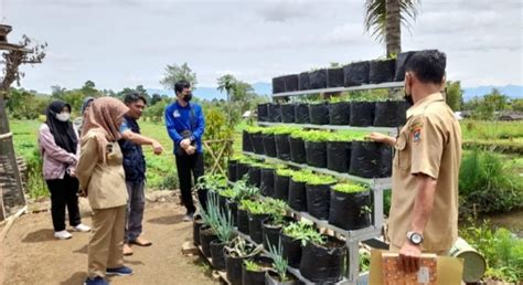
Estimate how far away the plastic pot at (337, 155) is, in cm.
349.8
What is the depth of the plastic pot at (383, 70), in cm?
342.3
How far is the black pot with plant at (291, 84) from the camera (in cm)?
492.2
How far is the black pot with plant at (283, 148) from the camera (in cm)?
430.9
